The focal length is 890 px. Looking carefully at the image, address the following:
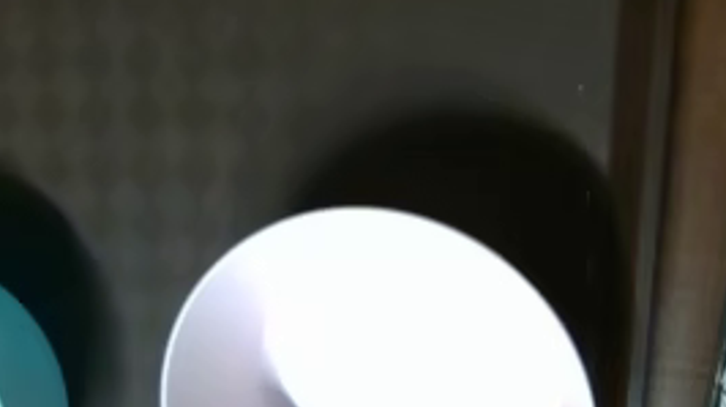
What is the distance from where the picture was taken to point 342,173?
0.27 metres

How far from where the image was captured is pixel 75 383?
0.31 m

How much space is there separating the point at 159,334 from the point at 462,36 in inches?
5.48

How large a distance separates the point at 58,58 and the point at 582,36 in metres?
0.17

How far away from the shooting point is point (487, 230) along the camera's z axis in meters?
0.26

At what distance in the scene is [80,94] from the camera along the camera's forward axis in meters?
0.30

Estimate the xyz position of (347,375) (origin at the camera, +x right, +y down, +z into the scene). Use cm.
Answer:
(-0.5, 5.4, 27.3)

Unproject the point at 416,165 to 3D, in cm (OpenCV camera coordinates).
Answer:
(1.6, -1.1, 26.5)

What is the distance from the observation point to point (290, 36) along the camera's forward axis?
273 millimetres

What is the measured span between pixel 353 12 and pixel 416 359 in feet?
0.34

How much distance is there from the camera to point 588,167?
0.25m

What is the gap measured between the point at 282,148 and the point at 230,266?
2.04 inches

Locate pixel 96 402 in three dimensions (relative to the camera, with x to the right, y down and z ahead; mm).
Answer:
(-93, 70, 310)

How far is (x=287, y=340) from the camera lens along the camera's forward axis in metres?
0.27

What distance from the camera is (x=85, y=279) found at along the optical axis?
0.30 meters

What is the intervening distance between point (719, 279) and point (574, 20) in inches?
3.26

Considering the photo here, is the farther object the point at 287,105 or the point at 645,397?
the point at 287,105

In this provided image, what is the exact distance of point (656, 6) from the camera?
0.24 m

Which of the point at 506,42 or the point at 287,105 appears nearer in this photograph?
the point at 506,42

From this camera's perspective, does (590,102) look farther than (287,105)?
No

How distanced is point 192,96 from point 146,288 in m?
0.07
